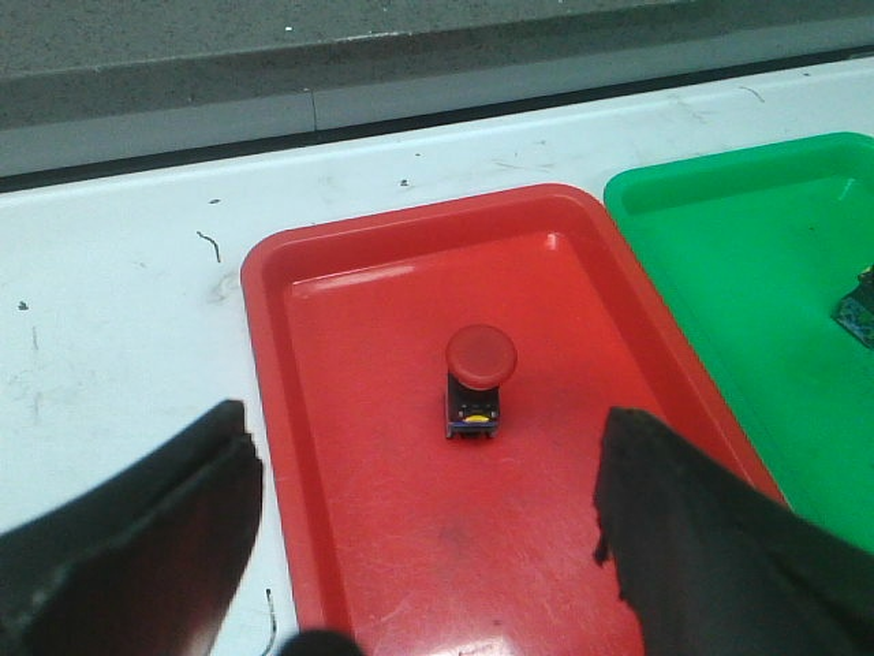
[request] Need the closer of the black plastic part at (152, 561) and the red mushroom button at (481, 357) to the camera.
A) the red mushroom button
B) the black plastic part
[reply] B)
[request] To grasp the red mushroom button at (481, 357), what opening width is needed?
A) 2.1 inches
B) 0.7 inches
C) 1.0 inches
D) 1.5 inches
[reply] D)
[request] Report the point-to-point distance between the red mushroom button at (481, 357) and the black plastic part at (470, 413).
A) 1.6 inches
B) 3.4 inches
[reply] A)
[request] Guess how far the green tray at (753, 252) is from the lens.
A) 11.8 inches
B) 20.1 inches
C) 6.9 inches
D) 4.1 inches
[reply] B)
